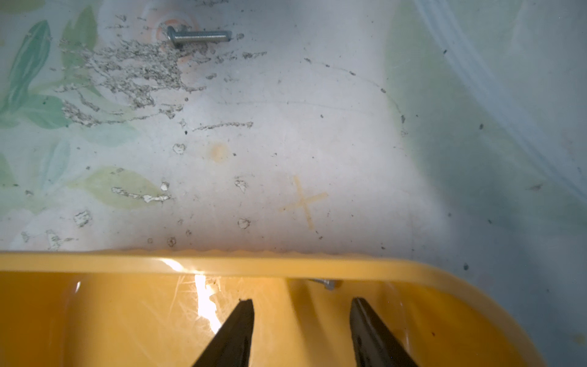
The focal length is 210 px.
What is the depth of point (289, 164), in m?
0.136
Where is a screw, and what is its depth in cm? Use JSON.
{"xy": [208, 36], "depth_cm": 14.3}
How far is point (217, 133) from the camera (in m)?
0.139
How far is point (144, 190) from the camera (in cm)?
13.9
